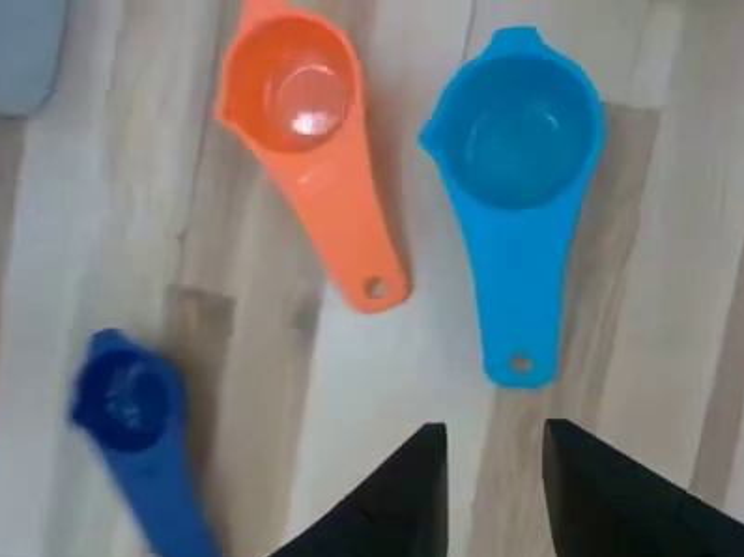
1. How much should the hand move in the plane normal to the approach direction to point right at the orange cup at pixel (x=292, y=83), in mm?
78 millimetres to the left, 73 millimetres up.
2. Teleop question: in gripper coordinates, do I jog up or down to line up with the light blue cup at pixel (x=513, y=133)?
Up.
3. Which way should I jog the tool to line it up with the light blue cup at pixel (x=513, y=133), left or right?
Right.
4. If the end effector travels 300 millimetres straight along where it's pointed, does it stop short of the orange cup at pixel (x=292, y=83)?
No.
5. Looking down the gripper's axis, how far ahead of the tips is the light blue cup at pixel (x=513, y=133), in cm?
~18.2 centimetres.
